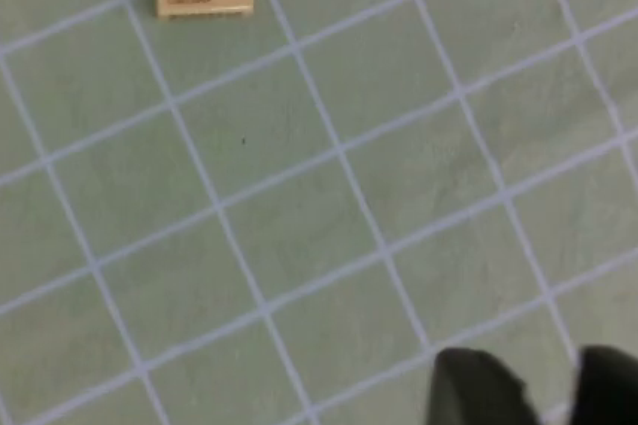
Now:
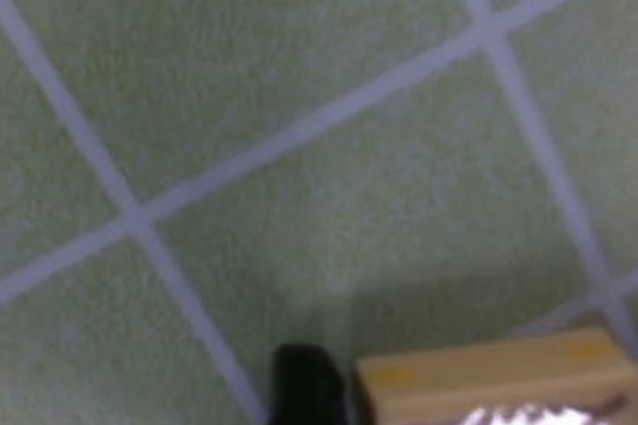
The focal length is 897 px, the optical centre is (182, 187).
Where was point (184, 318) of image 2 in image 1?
out of view
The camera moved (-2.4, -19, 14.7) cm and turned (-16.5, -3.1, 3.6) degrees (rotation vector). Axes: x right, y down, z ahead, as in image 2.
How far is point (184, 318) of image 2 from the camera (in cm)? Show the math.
In image 1: out of view, so can't triangulate
Depth ≈ 12.9 cm
